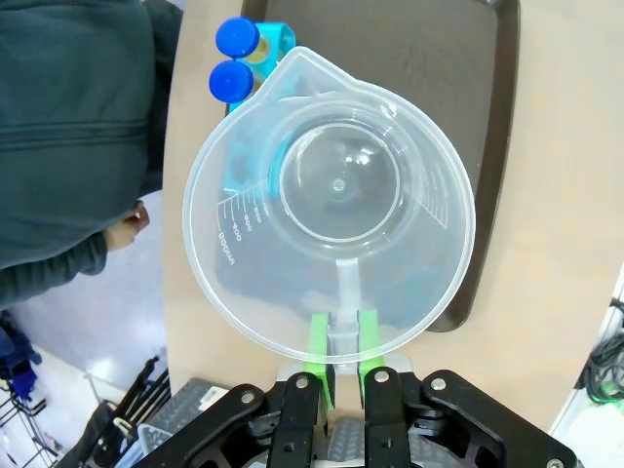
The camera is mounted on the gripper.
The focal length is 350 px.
Input: how much behind the spot at (x=238, y=172) is the spot at (x=292, y=210)
Report lengths in m. Leave out the unit.
Output: 0.067
Input: Which one's further back, the spot at (x=301, y=23) or the spot at (x=155, y=333)?
Output: spot at (x=155, y=333)
Input: Which has the lower depth value, the spot at (x=42, y=353) or the spot at (x=357, y=414)?
Output: spot at (x=357, y=414)
